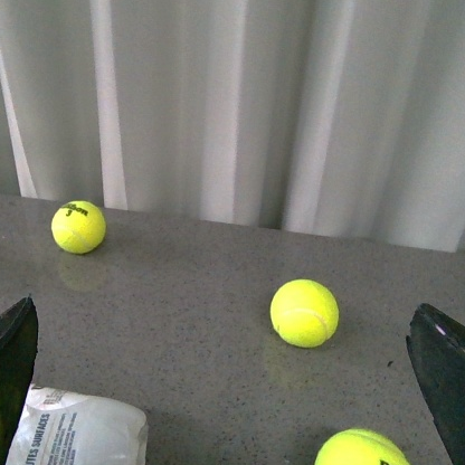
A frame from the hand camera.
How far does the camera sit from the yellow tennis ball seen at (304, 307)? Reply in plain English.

From the viewpoint of this photo, the yellow tennis ball seen at (304, 307) is 43.0 centimeters away.

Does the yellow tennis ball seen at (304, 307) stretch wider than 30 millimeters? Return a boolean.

true

